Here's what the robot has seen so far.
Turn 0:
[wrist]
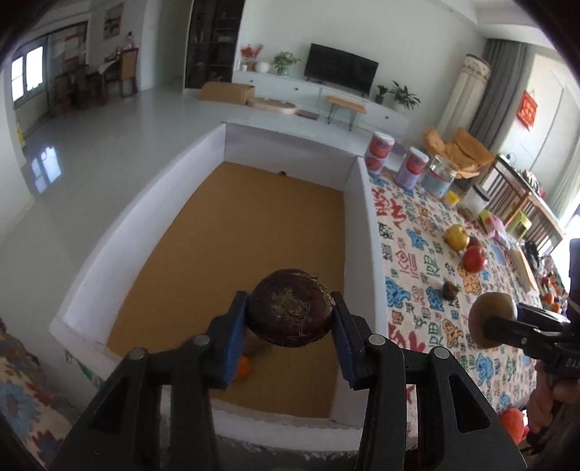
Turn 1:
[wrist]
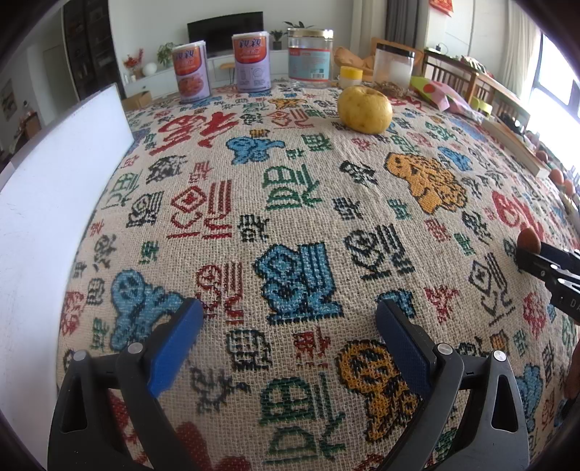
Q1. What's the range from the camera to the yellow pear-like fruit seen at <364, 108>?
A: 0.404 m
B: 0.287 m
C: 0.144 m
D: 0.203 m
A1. D

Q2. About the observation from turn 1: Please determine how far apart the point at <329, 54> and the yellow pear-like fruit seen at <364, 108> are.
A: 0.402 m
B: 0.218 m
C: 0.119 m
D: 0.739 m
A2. B

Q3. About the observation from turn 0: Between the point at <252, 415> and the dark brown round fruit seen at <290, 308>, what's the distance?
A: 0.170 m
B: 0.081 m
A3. A

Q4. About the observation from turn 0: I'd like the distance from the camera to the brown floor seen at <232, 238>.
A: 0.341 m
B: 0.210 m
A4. A

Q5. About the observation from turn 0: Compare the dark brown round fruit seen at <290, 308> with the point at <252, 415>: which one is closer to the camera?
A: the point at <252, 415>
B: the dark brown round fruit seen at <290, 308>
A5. B

